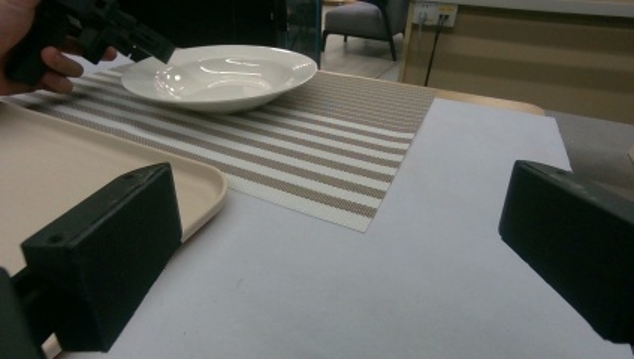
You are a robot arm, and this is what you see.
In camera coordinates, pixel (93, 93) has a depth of 39.5 centimeters.
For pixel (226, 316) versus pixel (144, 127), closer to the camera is pixel (226, 316).
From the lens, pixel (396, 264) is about 18.4 centimeters away.
